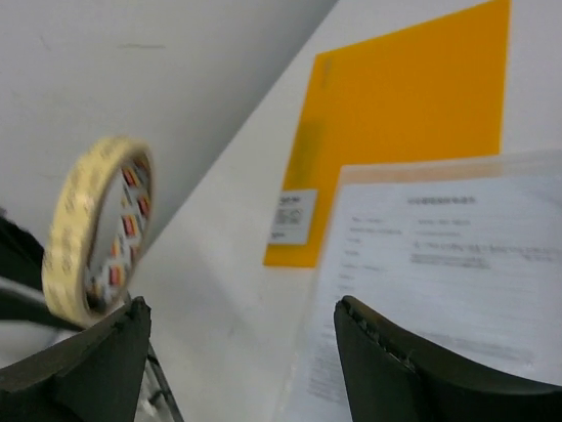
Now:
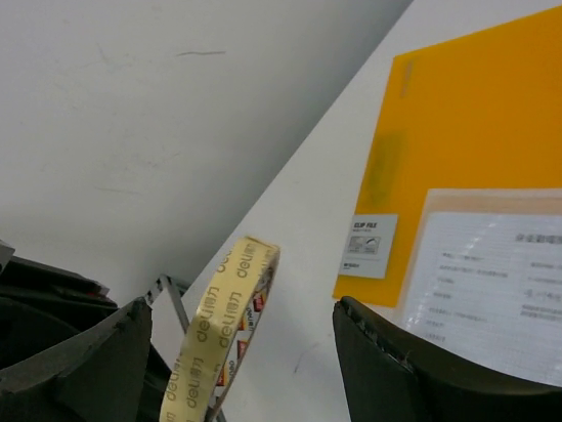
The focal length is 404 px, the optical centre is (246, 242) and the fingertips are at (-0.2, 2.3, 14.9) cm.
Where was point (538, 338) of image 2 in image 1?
[424, 280]
